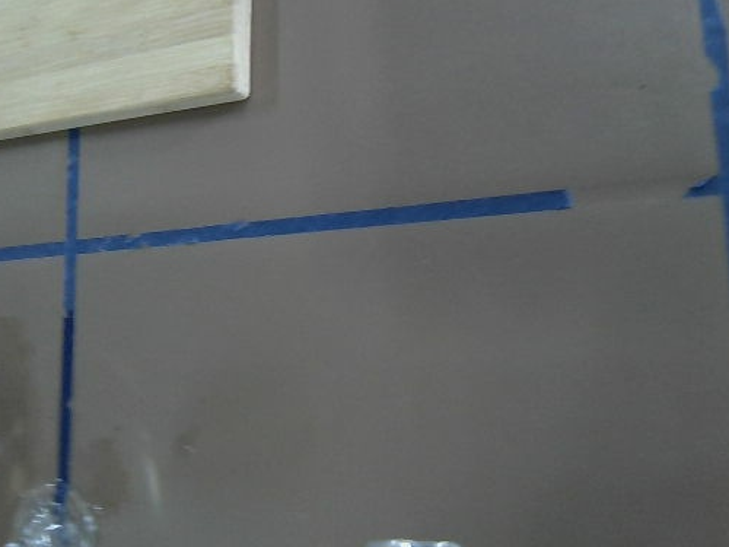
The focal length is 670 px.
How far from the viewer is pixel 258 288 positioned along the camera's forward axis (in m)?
0.395

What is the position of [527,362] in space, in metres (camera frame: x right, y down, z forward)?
(0.080, 0.044, 0.335)

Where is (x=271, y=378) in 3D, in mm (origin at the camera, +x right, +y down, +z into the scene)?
(-53, 60, 387)

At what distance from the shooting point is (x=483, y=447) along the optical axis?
340 mm

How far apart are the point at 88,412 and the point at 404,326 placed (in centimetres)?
21.9

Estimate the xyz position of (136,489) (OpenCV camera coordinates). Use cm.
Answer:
(-13.8, 13.0, 41.3)

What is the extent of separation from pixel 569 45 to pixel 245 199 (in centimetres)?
20.1

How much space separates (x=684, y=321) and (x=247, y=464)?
0.793ft

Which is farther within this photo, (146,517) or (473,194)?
(146,517)

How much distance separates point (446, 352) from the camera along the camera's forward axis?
35.1 centimetres

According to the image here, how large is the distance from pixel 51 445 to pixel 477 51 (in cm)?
36.0

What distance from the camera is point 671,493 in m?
0.308

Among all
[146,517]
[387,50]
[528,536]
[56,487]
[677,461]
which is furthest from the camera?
[56,487]

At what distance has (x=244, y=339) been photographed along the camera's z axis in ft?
1.297

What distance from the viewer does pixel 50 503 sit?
0.437 m

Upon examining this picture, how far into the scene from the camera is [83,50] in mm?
444

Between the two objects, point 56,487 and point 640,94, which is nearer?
point 640,94

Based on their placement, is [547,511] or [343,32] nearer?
[547,511]

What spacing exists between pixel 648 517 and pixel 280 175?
25.9 cm

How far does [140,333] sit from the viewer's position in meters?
0.424

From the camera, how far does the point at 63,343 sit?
0.446 metres

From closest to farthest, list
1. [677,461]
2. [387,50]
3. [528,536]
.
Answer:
[677,461], [528,536], [387,50]

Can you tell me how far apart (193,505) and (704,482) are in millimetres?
270
